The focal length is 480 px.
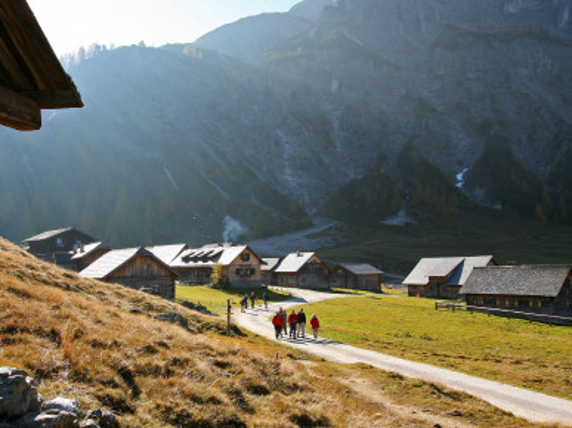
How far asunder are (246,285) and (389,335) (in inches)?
1655

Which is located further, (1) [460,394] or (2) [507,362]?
(2) [507,362]

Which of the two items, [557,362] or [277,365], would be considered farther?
[557,362]

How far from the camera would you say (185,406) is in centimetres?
910

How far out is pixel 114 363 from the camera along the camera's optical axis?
10122mm

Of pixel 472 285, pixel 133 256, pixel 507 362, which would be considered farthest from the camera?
pixel 472 285

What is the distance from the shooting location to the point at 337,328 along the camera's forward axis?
39461 mm

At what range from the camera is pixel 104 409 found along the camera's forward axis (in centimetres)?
756

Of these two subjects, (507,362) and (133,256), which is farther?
(133,256)

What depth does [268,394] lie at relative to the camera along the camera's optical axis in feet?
39.5

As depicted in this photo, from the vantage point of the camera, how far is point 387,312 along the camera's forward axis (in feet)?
178

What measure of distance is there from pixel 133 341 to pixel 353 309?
4490 cm

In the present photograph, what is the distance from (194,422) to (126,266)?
41516 mm

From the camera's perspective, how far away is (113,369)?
32.1 ft

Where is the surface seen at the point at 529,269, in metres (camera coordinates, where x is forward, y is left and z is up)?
(64.35, -27.69, -6.59)

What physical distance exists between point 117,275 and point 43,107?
4180cm

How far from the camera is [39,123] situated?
7.11 meters

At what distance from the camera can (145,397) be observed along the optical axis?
9.06 m

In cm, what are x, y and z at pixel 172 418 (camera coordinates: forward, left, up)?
(848, 211, -376)

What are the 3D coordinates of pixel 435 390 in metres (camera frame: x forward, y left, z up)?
(19.34, -5.25, -6.55)

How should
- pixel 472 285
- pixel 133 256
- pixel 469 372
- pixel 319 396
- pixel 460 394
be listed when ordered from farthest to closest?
pixel 472 285, pixel 133 256, pixel 469 372, pixel 460 394, pixel 319 396

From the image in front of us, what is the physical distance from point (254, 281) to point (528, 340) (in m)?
43.3

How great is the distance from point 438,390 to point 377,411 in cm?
576
